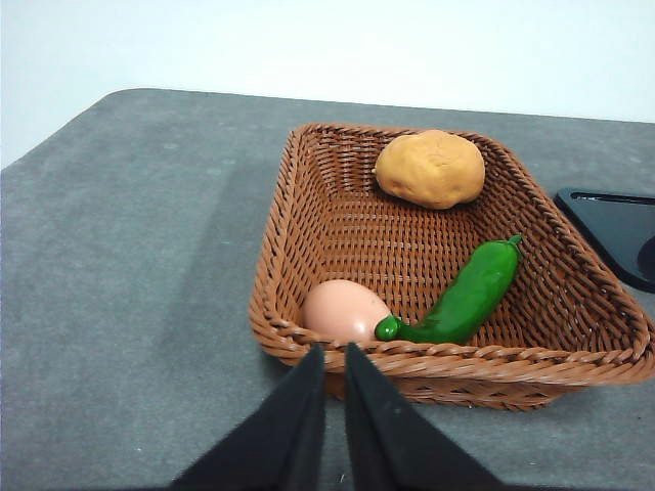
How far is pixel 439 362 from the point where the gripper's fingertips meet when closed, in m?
0.09

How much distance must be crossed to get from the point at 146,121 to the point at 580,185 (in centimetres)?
52.1

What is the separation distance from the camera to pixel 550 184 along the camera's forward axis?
1.698 feet

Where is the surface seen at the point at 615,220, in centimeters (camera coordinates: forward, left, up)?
(44.9, -26.9, 2.5)

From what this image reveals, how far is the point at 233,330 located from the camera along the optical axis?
291 millimetres

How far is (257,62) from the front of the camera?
0.69 meters

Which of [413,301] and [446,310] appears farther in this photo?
[413,301]

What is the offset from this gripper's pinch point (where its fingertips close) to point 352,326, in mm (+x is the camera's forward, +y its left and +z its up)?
(114, -8, -11)

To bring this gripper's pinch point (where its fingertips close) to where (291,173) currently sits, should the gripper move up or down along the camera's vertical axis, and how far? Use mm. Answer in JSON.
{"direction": "up", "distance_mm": 83}

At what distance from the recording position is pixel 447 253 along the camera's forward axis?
36.6 cm

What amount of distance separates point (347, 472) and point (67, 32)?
69.8 cm

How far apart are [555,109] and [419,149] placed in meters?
0.48

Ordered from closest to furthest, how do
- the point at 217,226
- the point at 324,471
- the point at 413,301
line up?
the point at 324,471 → the point at 413,301 → the point at 217,226

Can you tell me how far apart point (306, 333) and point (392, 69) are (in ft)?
1.94

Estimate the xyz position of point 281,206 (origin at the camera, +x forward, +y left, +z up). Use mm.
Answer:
(302, 35, 26)

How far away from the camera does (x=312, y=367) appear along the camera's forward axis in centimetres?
10.6

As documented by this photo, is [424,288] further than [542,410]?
Yes

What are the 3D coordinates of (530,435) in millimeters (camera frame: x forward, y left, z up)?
(246, -103, -100)

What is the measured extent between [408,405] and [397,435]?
0.45 inches

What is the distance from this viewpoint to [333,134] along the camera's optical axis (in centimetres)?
43.2

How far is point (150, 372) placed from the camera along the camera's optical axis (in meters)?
0.26

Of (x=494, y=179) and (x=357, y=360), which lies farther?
(x=494, y=179)

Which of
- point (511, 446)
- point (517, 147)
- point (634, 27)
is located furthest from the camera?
point (634, 27)

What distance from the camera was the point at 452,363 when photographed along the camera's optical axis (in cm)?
19.9

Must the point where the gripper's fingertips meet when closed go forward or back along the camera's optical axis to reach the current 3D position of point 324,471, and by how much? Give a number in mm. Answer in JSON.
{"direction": "forward", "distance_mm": 95}

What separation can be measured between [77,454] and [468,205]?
343mm

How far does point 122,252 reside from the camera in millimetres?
352
